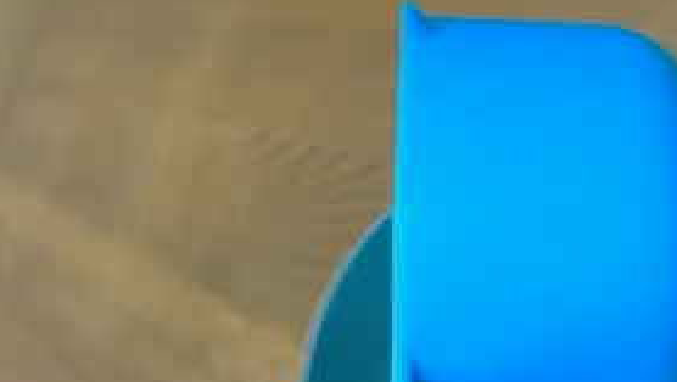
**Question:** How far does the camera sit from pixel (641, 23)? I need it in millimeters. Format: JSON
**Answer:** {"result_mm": 385}

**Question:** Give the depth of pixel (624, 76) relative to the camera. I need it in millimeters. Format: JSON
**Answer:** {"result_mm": 109}

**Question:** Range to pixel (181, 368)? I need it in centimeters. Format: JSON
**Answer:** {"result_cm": 55.7}

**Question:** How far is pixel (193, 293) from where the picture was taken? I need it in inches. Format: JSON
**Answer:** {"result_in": 22.7}

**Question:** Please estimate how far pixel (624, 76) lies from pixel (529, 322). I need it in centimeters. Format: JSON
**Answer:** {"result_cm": 3.8}

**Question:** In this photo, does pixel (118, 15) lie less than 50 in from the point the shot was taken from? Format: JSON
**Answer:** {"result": true}

